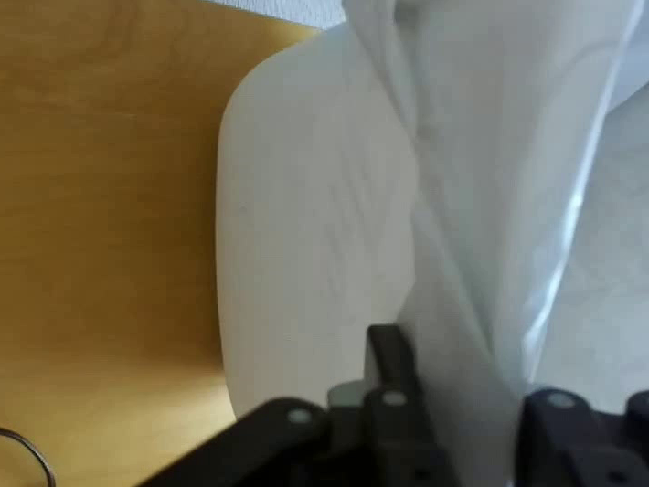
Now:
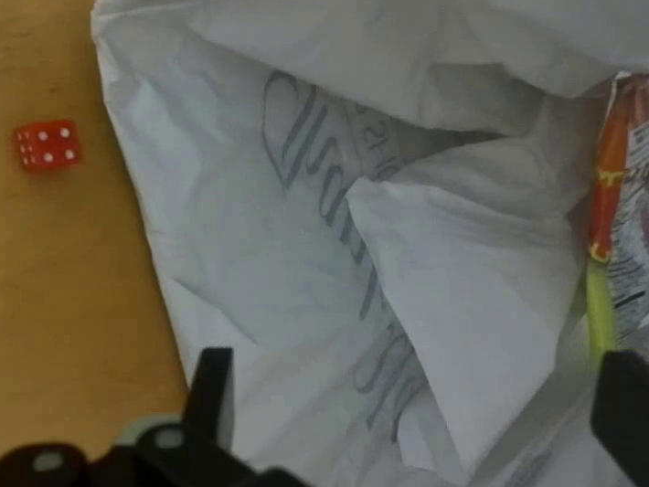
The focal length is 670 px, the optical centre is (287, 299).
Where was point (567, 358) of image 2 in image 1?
hidden
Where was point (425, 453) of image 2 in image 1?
out of view
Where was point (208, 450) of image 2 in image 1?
on the gripper
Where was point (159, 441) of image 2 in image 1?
on the gripper
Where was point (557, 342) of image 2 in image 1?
hidden
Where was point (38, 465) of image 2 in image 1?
on the gripper
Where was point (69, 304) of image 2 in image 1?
out of view
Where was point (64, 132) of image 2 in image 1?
out of view
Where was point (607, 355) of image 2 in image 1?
on the gripper
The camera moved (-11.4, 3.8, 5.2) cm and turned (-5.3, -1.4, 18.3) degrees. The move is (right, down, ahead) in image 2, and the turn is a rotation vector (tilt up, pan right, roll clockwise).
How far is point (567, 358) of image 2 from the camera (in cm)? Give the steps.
In image 1: hidden, so can't triangulate
Estimated depth ~ 30.7 cm
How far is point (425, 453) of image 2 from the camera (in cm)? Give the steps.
In image 1: out of view, so can't triangulate
Estimated depth ~ 32.1 cm
